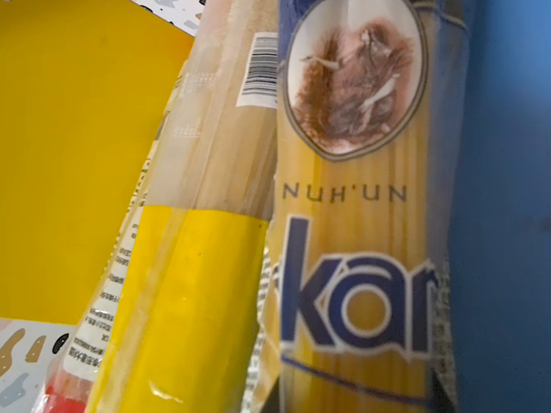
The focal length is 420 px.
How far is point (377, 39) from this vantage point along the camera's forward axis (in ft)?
0.295

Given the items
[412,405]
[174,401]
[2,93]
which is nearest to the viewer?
[412,405]

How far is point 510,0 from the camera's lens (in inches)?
4.68

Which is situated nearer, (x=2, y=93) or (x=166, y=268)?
(x=166, y=268)

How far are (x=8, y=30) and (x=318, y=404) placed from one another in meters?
0.286

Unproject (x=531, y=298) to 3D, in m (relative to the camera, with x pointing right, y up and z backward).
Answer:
(0.064, -0.022, -0.098)

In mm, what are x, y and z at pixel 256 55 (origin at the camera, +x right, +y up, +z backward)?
(-8, 68, -198)

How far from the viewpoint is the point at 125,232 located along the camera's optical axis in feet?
0.868

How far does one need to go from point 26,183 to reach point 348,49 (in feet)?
0.814

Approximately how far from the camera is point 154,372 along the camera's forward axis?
176mm

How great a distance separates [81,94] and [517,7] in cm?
26.3

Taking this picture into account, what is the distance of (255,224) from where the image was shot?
0.592 ft

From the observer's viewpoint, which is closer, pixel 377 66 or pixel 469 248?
pixel 377 66

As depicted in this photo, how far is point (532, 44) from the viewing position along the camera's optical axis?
0.110 meters

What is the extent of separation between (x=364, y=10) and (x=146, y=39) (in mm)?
246

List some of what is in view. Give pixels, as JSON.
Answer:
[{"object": "dark blue ankara bag", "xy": [356, 166]}]

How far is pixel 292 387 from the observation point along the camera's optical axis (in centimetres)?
6.9

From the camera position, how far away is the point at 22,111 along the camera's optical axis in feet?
0.907
